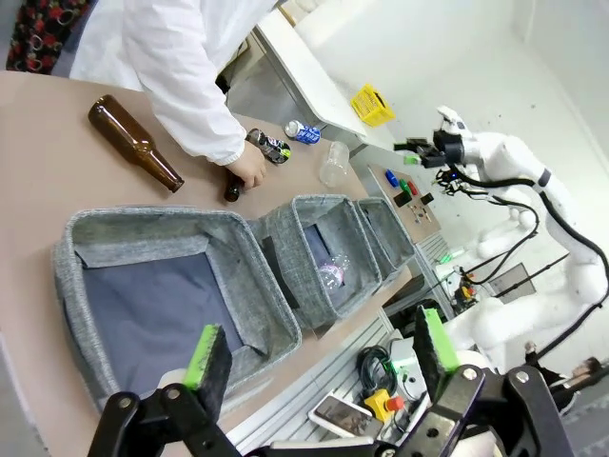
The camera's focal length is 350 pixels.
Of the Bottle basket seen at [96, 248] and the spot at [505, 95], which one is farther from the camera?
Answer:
The spot at [505, 95].
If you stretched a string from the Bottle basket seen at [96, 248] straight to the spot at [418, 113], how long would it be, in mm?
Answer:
Roughly 3358 millimeters.
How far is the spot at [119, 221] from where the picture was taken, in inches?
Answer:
Roughly 14.4 inches.
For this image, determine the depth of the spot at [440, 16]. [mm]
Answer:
Roughly 1970 millimeters.
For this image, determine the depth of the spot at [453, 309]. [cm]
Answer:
Roughly 196.2 centimeters.
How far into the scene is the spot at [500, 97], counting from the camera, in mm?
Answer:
Roughly 2750 millimeters.
